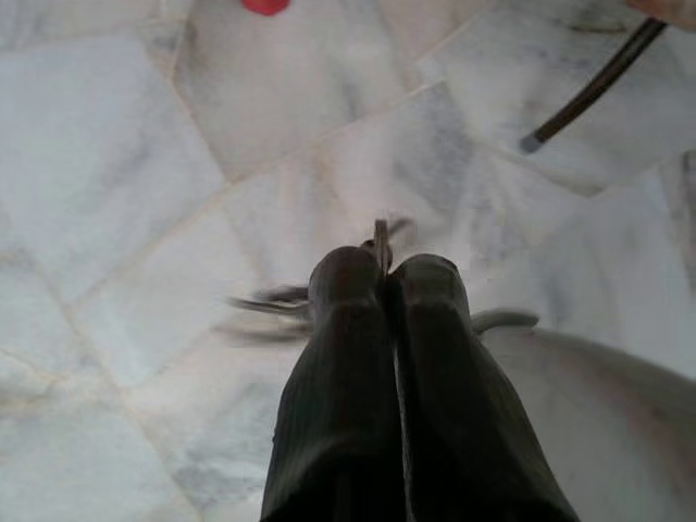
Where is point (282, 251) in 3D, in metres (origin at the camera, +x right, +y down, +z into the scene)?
(-0.101, -0.011, 0.617)

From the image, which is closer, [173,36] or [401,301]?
[401,301]

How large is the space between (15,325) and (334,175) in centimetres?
49.9

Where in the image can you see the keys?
[381,234]

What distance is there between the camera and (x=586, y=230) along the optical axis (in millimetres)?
635

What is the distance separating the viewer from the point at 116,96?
610 millimetres

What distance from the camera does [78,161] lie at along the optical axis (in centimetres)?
61.0

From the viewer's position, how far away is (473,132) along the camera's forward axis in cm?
62.6

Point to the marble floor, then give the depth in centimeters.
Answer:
[129,218], 61.3 centimeters

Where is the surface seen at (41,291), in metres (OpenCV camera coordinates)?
(-0.442, 0.046, 0.611)

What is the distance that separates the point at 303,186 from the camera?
0.618 meters

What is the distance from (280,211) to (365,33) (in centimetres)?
28.2

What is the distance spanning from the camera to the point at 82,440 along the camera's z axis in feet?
2.010

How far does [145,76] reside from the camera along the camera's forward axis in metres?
0.611

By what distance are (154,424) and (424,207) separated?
0.493 metres

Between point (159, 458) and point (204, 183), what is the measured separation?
0.396 metres

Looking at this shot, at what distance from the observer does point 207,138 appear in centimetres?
61.4
